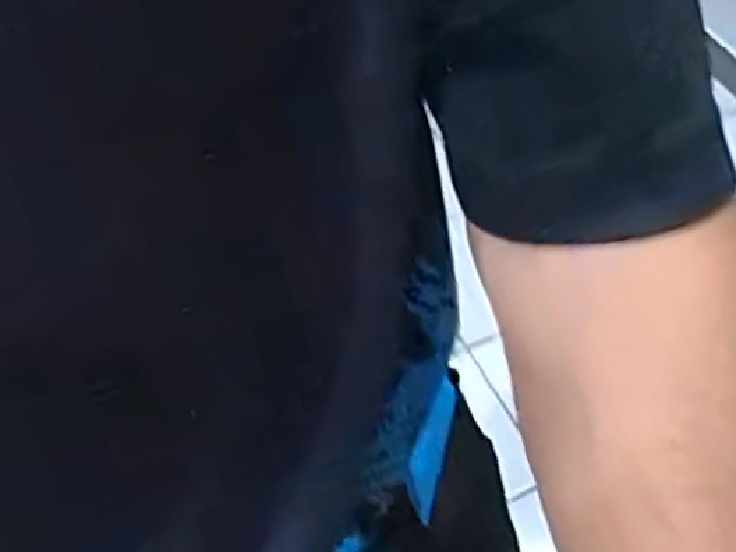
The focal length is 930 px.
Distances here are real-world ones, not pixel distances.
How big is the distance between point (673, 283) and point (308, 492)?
164 mm

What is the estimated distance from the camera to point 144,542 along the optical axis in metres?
0.351

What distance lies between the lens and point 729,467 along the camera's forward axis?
265 millimetres

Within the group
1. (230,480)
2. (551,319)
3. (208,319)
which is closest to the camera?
(551,319)

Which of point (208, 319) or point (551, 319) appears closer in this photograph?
point (551, 319)

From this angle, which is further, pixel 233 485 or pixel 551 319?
pixel 233 485

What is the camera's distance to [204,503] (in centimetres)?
34.9

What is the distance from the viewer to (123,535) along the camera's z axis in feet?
1.138

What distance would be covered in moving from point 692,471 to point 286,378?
0.455 ft

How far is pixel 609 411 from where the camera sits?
272 millimetres

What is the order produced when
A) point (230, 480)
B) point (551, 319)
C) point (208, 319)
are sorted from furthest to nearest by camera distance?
point (230, 480)
point (208, 319)
point (551, 319)

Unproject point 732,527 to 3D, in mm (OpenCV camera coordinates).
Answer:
(109, 76, 262)

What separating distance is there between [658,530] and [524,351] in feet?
0.235

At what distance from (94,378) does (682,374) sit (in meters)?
0.182

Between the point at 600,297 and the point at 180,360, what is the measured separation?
13.7cm

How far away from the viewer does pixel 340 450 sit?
34.4cm

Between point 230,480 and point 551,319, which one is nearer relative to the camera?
point 551,319

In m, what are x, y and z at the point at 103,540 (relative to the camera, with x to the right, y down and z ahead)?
(-0.088, 0.092, 0.345)

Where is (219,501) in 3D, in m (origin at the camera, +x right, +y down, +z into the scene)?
(-0.051, 0.081, 0.349)

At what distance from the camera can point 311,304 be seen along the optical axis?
31.1 centimetres

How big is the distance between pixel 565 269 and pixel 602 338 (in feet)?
0.077

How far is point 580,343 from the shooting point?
0.275 metres

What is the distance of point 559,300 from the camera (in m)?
0.276
